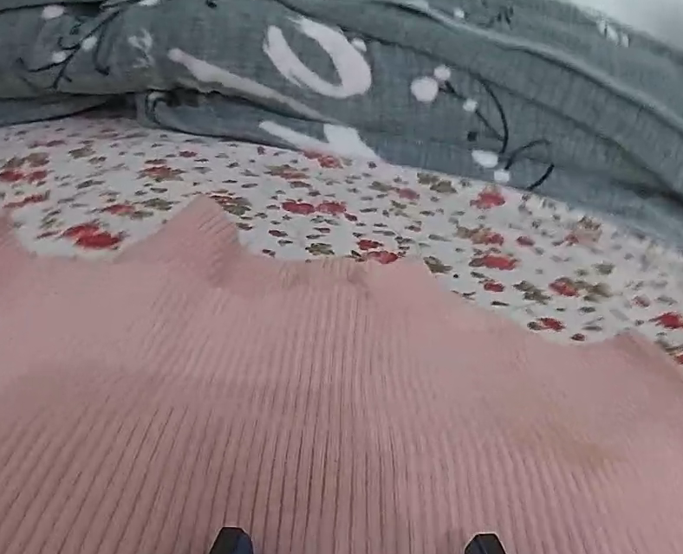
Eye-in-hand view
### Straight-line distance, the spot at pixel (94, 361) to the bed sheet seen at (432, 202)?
30.2 cm

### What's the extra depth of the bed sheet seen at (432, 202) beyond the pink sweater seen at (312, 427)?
26.2 cm

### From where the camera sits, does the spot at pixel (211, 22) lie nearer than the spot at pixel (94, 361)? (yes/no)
no

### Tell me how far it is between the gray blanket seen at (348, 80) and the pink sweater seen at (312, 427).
35.8 cm

